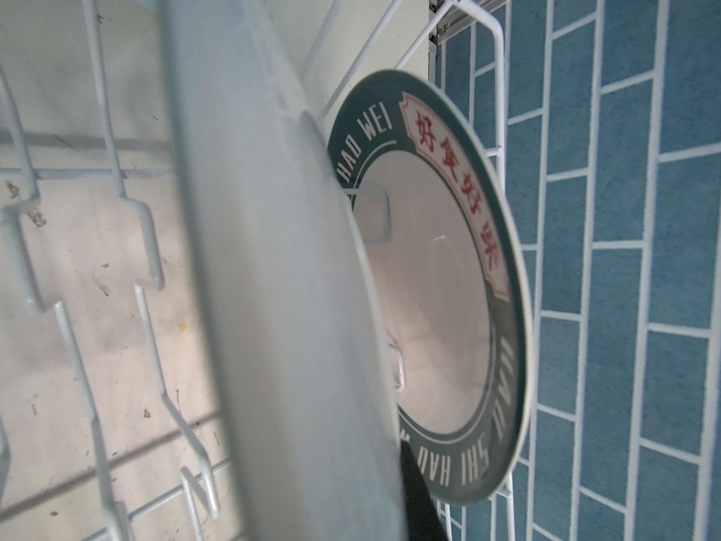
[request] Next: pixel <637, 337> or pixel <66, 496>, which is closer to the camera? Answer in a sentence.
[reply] Pixel <66, 496> is closer.
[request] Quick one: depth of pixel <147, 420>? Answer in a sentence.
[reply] I'd estimate 166 mm.
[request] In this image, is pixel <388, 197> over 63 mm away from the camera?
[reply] yes
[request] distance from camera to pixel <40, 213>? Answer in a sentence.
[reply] It's roughly 141 mm from the lens.
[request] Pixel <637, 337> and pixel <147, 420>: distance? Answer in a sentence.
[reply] They're about 359 mm apart.
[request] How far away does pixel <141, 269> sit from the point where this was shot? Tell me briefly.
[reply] 164 mm or so.
